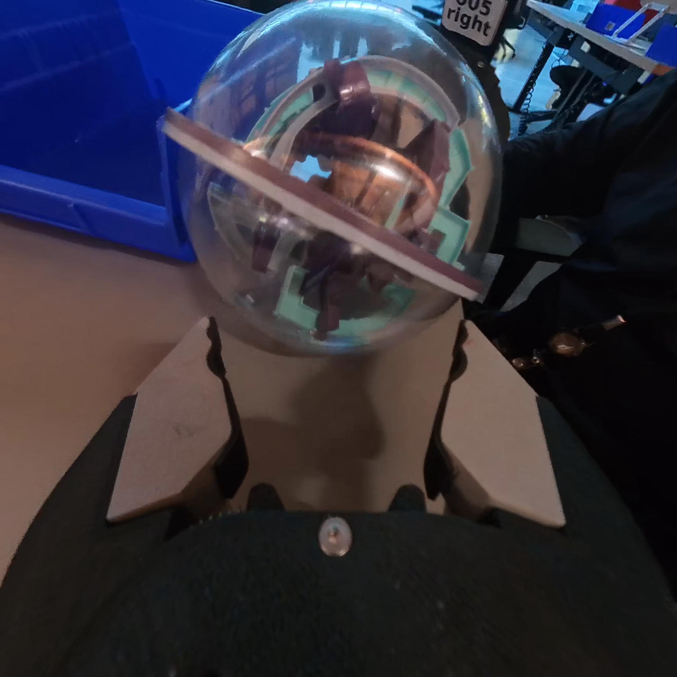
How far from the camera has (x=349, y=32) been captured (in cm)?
10.0

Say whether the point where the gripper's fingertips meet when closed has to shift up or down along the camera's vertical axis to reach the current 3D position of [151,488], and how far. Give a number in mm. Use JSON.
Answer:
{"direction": "down", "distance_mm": 47}

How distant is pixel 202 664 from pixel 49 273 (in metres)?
0.264

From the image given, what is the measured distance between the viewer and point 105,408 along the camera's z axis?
159 mm

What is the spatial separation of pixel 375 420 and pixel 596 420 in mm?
220

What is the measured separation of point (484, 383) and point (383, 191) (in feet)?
0.233

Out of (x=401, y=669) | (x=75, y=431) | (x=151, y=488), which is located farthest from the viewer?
(x=75, y=431)

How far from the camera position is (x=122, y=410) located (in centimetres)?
7.9

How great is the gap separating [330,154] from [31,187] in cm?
20.6

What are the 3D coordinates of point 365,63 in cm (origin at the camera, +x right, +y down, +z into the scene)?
(0.9, -9.5, 9.8)

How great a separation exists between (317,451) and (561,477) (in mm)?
123

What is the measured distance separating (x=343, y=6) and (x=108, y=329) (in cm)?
20.7

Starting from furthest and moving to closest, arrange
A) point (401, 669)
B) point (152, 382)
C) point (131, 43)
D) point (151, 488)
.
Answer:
point (131, 43)
point (152, 382)
point (151, 488)
point (401, 669)

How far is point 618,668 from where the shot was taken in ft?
0.130

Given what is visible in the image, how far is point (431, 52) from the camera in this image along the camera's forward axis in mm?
103

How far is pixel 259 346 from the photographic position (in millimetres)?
196

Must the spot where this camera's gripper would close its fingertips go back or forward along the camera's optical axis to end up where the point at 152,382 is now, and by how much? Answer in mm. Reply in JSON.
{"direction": "back", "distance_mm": 64}

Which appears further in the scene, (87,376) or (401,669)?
(87,376)

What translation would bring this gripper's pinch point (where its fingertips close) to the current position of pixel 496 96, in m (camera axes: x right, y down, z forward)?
(0.112, -0.157, 0.049)

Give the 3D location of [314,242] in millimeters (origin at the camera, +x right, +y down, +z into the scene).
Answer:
(-8, -31, 93)

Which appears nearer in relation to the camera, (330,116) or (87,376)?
(330,116)

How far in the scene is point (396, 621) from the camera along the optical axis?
0.041 m

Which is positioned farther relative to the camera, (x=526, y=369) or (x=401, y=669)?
(x=526, y=369)

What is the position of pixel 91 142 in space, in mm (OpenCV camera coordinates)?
(-259, -205, 297)

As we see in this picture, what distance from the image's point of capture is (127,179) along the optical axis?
10.74 inches

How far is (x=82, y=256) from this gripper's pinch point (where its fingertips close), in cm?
20.8

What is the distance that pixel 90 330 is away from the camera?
0.183 m
